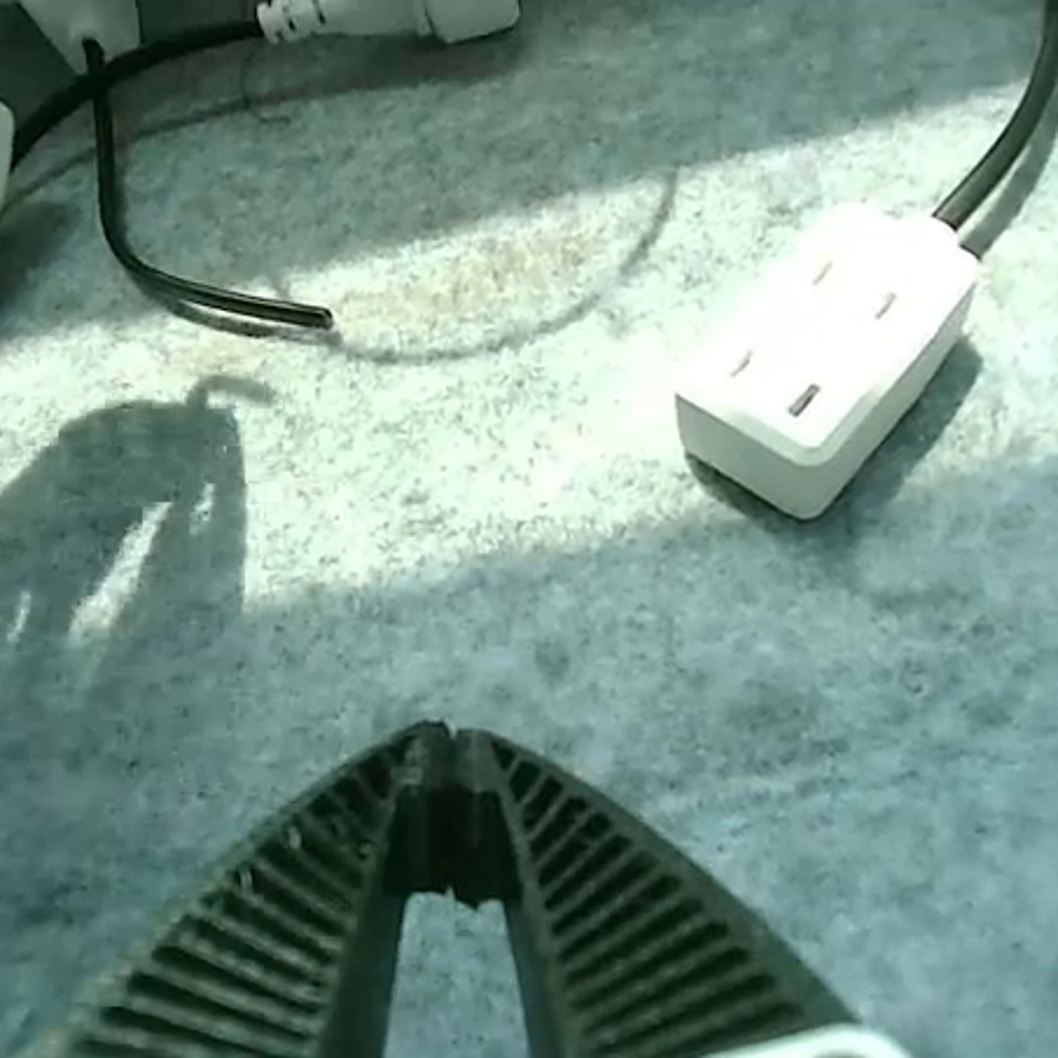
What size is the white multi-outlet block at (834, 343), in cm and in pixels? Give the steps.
Actual size ≈ 5.7 cm
Edge pixels: (726, 477), (935, 220)
Size in pixels = sqrt((935 - 726)^2 + (477 - 220)^2) = 331 px
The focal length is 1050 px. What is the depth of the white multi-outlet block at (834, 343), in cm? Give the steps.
Depth = focal length * actual size / size in pixels = 1050 * 5.7 / 331 = 18.1 cm
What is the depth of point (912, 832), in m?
0.147
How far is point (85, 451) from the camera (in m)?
0.219
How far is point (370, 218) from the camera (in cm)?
23.4
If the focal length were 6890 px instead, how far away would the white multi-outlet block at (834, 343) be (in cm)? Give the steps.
Depth = focal length * actual size / size in pixels = 6890 * 5.7 / 331 = 118.6 cm
